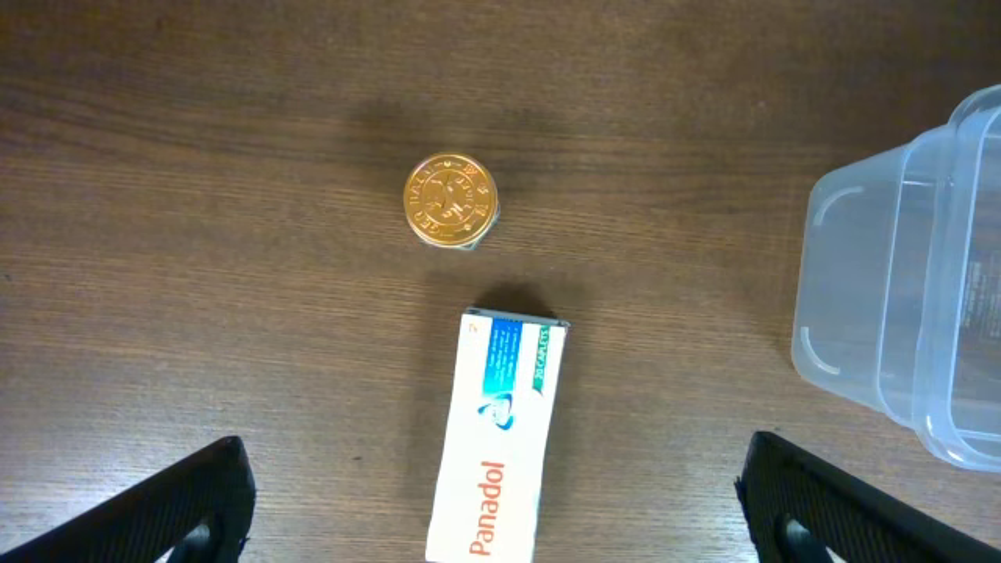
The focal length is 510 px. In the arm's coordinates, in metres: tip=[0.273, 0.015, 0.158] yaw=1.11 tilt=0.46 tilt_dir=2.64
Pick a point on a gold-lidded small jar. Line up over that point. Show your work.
Gold-lidded small jar: at (449, 193)
Where the gripper would land: (495, 360)
Gap right in the image ≈ -0.020 m
Gap up in the image ≈ 0.072 m
Image right, in the arm's axes = (cos(yaw), sin(yaw)) = (cos(1.11), sin(1.11)) = (0.445, 0.896)
Image up, in the arm's axes = (-sin(yaw), cos(yaw)) = (-0.896, 0.445)
Move = gap right × image right + gap up × image up = -0.020 × (0.445, 0.896) + 0.072 × (-0.896, 0.445) = (-0.073, 0.014) m
New position = tip + move = (0.273, 0.015) + (-0.073, 0.014) = (0.200, 0.029) m
Length of the move = √((-0.073)² + 0.014²) = 0.074 m
Lined up before the move (within 0.02 m)? 0.074 ≥ 0.02, so no
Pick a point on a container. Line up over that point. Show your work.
Container: at (898, 299)
Where the gripper would land: (495, 360)
Gap right in the image ≈ 0.165 m
Gap up in the image ≈ 0.028 m
Image right, in the arm's axes = (cos(yaw), sin(yaw)) = (cos(1.11), sin(1.11)) = (0.445, 0.896)
Image up, in the arm's axes = (-sin(yaw), cos(yaw)) = (-0.896, 0.445)
Move = gap right × image right + gap up × image up = 0.165 × (0.445, 0.896) + 0.028 × (-0.896, 0.445) = (0.048, 0.160) m
New position = tip + move = (0.273, 0.015) + (0.048, 0.160) = (0.321, 0.175) m
Length of the move = √(0.048² + 0.160²) = 0.167 m
Lined up before the move (within 0.02 m)? 0.167 ≥ 0.02, so no
